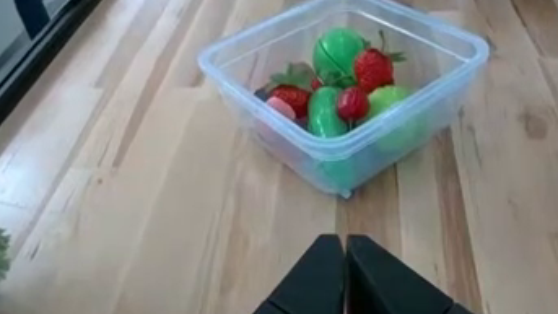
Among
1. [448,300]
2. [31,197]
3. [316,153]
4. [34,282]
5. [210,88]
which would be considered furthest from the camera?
[210,88]

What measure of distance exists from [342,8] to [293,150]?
0.541 feet

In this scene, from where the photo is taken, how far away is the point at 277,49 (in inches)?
17.57

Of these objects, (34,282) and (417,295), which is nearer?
(417,295)

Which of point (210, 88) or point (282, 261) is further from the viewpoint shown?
point (210, 88)

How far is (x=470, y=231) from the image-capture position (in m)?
0.339

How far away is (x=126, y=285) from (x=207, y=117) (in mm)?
173

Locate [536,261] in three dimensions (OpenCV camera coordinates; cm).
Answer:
(16.2, 6.6, 32.2)

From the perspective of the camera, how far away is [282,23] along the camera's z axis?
0.438 m

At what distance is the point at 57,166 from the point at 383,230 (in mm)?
281

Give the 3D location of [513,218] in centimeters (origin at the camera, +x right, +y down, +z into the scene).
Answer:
(15.7, 4.1, 34.3)

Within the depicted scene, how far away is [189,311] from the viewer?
1.099 feet

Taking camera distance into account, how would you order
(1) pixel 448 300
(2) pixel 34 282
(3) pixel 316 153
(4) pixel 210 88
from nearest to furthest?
(1) pixel 448 300
(3) pixel 316 153
(2) pixel 34 282
(4) pixel 210 88

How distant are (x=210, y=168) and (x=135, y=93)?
14.3cm

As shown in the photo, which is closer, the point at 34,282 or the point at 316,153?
the point at 316,153

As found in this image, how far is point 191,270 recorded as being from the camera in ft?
1.174

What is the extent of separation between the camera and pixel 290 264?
0.347m

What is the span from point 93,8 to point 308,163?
0.447 metres

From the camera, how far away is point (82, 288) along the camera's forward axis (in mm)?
360

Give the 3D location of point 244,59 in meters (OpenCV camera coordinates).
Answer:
(-0.027, -0.079, 0.434)

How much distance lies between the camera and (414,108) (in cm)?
33.8

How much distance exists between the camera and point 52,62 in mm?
584

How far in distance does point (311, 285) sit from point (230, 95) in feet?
1.010
